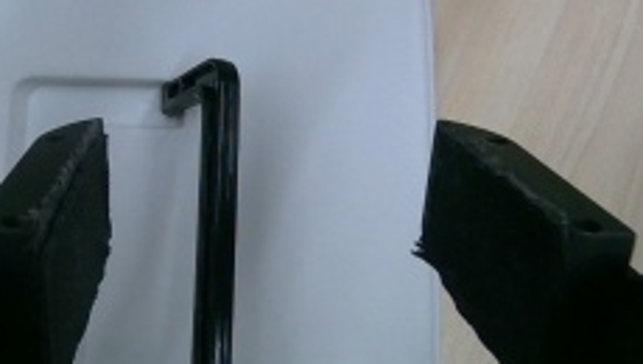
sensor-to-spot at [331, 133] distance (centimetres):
20.1
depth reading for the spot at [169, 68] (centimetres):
19.6
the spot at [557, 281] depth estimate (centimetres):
7.8
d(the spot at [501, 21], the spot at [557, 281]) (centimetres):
18.6
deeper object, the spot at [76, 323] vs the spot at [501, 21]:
spot at [501, 21]
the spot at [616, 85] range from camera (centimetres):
24.8
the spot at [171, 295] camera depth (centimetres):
19.3
